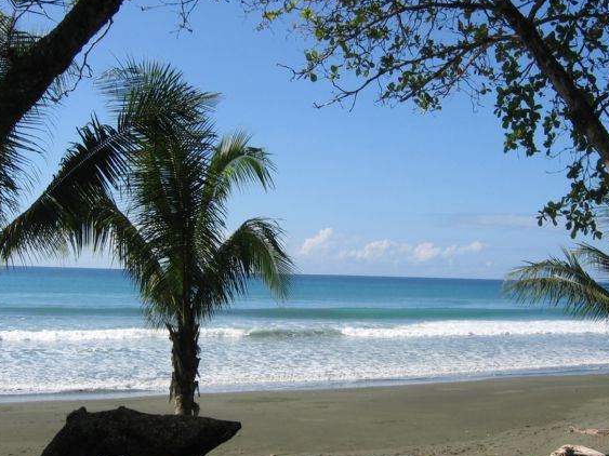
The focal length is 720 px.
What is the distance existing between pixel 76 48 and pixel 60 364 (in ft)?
60.0

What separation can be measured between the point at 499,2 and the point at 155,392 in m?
12.2

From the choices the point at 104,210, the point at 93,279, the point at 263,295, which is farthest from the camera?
the point at 93,279

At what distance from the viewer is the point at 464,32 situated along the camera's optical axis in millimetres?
8414

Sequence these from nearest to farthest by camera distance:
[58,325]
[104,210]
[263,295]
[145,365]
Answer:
[104,210]
[145,365]
[58,325]
[263,295]

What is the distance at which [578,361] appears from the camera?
24.0m

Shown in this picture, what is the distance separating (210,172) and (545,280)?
17.6 ft

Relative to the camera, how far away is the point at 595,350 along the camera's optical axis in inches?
1065

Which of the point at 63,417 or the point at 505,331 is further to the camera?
the point at 505,331

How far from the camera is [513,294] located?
10.4 metres

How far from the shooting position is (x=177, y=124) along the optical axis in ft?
21.4

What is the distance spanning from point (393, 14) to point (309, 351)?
17901 mm

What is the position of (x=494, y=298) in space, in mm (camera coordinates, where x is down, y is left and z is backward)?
(6682, -17950, -67362)

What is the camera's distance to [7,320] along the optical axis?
33110mm

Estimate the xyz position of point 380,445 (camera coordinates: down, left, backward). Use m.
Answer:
(3.59, -1.25, -11.80)

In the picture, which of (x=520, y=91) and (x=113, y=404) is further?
(x=113, y=404)

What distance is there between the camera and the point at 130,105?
615 cm

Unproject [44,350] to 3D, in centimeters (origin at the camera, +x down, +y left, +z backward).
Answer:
(394, 831, -2325)

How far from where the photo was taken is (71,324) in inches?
1281

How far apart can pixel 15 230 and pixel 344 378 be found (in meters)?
14.3

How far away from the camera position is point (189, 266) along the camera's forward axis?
25.7 ft

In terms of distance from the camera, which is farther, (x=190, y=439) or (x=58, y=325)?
(x=58, y=325)

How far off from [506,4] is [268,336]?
23584 mm
